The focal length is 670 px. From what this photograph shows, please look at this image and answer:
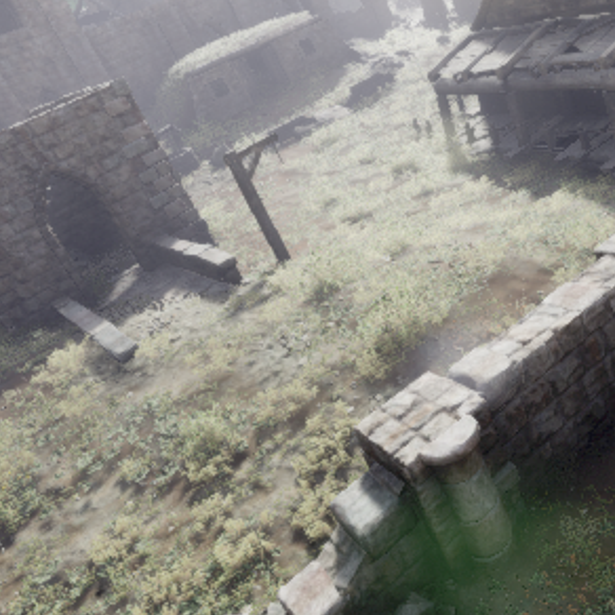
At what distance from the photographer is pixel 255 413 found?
43.2 feet

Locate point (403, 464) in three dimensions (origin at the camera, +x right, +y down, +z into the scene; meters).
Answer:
(1.16, 1.79, 7.92)

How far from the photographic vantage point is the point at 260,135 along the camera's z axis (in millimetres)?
31024

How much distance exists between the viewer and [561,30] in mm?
19151

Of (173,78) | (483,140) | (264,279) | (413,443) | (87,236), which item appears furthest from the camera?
(173,78)

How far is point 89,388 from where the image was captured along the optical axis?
15494 mm

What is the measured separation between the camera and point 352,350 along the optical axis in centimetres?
1341

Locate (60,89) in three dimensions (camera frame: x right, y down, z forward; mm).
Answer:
(-12913, -11989, 39111)

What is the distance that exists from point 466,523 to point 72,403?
9.41 m

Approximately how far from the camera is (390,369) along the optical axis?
12735 mm

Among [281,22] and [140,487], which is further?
[281,22]

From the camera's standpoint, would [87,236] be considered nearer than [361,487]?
No

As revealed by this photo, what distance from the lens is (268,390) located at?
1353cm

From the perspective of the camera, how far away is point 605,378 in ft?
30.6

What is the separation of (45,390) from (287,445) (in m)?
6.31

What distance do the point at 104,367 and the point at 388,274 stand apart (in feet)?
21.1

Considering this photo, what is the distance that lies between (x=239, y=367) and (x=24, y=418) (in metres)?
4.38

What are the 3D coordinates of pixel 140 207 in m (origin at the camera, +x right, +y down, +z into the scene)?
(-4.76, -3.09, 21.46)

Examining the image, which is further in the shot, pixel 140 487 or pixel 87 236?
pixel 87 236

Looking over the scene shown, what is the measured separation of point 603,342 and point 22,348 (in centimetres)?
1344

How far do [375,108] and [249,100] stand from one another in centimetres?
795

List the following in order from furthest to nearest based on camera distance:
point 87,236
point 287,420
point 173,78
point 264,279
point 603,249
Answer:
point 173,78
point 87,236
point 264,279
point 287,420
point 603,249

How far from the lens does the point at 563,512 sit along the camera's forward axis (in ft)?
28.7
